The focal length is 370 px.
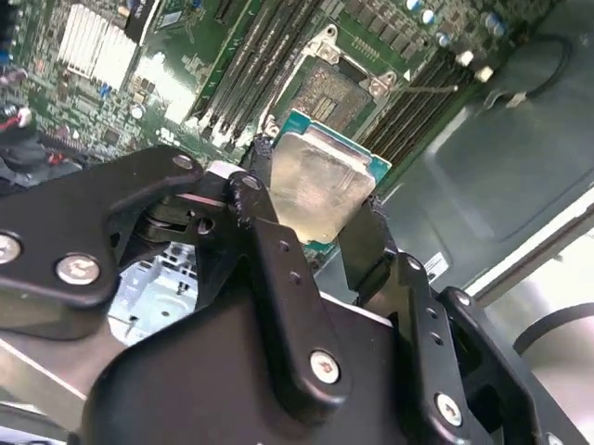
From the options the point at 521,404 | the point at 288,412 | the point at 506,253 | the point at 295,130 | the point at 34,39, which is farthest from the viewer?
the point at 34,39

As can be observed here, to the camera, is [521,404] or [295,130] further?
[295,130]

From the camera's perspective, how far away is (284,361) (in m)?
0.061

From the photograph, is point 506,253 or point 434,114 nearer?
point 506,253

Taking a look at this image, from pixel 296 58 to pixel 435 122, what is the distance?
12.0cm

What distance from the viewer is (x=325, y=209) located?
0.149 metres

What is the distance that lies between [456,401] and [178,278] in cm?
24.9

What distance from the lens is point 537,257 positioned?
0.179 metres

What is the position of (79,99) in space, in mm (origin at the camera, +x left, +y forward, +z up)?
(166, 281, 94)

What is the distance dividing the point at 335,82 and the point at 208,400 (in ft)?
0.842

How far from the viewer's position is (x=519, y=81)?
0.258 m

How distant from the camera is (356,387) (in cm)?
7.1

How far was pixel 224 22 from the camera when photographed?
0.253m

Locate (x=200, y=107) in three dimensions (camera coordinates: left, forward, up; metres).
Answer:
(0.073, 0.284, 0.088)

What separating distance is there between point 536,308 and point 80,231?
1.262 feet

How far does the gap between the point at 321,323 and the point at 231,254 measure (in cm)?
3.5

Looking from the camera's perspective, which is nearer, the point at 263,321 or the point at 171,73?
the point at 263,321

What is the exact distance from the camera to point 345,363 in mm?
66

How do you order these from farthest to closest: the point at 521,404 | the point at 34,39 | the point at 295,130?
the point at 34,39
the point at 295,130
the point at 521,404

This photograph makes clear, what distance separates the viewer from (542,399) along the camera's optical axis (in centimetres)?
8.9

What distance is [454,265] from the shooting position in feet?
0.750

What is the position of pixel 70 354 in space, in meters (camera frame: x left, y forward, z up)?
(0.035, 0.057, -0.021)

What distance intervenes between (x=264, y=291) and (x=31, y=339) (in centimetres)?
3.9
